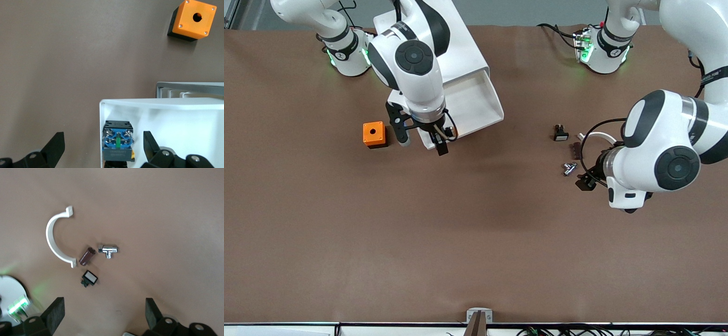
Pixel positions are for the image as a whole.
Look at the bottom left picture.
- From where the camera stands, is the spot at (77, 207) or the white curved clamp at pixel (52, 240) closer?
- The spot at (77, 207) is closer.
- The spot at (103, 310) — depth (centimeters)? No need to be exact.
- I'd estimate 55 centimeters.
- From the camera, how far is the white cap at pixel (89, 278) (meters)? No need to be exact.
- It's 0.47 meters away.
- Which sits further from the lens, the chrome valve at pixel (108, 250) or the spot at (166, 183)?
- The chrome valve at pixel (108, 250) is the more distant one.
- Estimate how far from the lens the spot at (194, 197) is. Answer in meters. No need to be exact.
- Estimated at 0.32 meters.
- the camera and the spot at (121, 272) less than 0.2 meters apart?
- No.
